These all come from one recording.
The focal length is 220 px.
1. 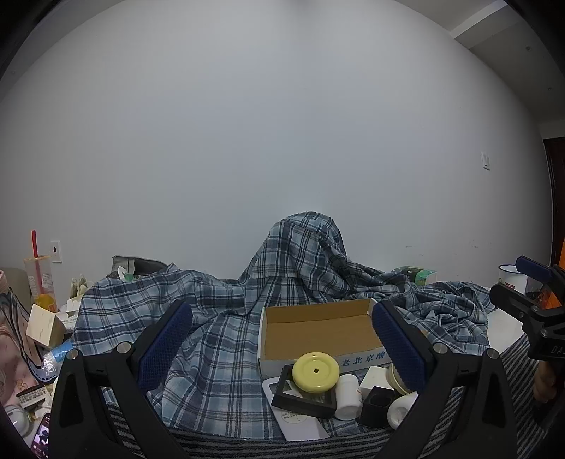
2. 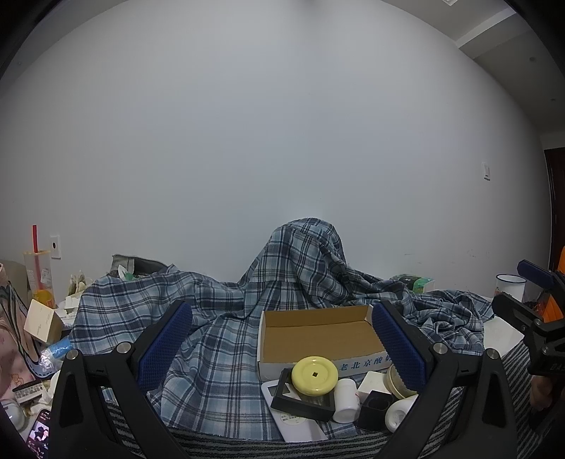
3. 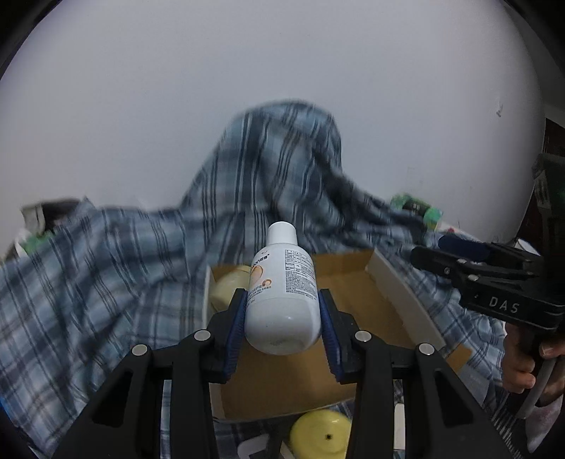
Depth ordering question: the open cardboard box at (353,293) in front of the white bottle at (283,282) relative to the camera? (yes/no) No.
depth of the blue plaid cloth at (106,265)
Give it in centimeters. ~22.0 centimeters.
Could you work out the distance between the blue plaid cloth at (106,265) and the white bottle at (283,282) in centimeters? ~26.5 centimeters.
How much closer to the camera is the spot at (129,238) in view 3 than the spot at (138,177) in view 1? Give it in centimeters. 31.5 centimeters.
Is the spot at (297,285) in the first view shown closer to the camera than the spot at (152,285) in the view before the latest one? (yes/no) No.
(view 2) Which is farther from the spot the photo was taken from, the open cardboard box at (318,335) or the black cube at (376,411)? The open cardboard box.
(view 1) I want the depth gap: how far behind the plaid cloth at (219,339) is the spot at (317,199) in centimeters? ~29.7 centimeters.
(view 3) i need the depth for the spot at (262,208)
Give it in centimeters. ~29.2 centimeters.
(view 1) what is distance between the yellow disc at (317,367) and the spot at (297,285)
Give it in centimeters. ~26.9 centimeters.
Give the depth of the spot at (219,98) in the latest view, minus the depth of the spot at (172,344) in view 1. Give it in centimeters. 23.4 centimeters.
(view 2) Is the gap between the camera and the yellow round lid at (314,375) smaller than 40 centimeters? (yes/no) Yes.
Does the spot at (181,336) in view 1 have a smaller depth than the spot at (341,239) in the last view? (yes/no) Yes.
